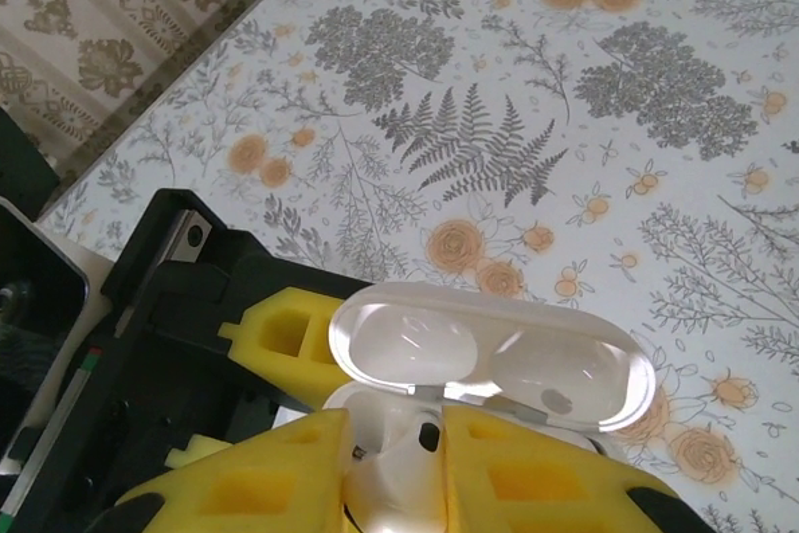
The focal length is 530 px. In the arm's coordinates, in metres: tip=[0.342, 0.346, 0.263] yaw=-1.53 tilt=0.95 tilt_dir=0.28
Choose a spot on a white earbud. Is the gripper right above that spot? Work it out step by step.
White earbud: pixel (396, 509)
Spot straight below the gripper: (393, 432)
Offset right in the picture: about 0.003 m
Offset up in the picture: about -0.012 m
Picture right, in the arm's axes = (cos(yaw), sin(yaw)) = (cos(-1.53), sin(-1.53)) = (0.041, -0.999)
Picture up, in the arm's axes = (-sin(yaw), cos(yaw)) = (0.999, 0.041)
Move = offset right * picture right + offset up * picture up = 0.003 * (0.041, -0.999) + (-0.012) * (0.999, 0.041) = (-0.012, -0.003) m
New position = tip + move = (0.342, 0.346) + (-0.012, -0.003) = (0.330, 0.343) m
Length of the move = sqrt((-0.012)^2 + (-0.003)^2) = 0.012 m
Lined up (within 0.02 m)? 0.012 < 0.02, so yes
